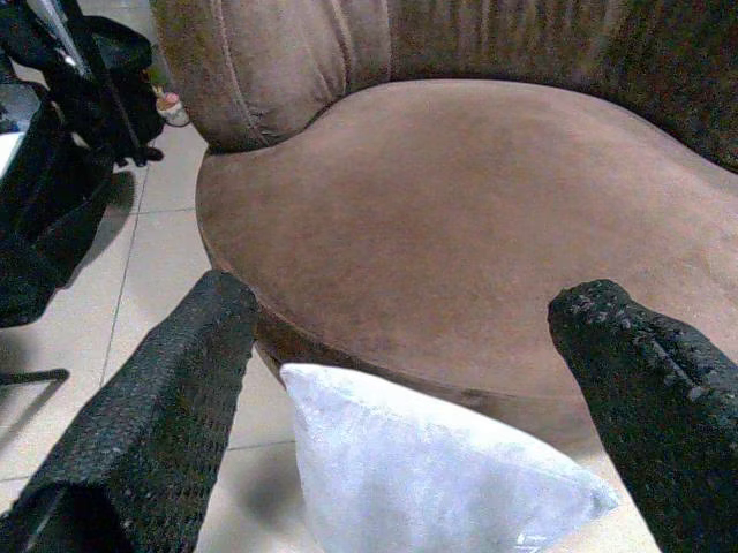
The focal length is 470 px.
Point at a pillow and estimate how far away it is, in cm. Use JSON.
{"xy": [427, 485], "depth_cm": 37.8}
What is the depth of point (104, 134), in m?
1.156
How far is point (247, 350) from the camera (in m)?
0.098
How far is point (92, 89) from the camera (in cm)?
109.4
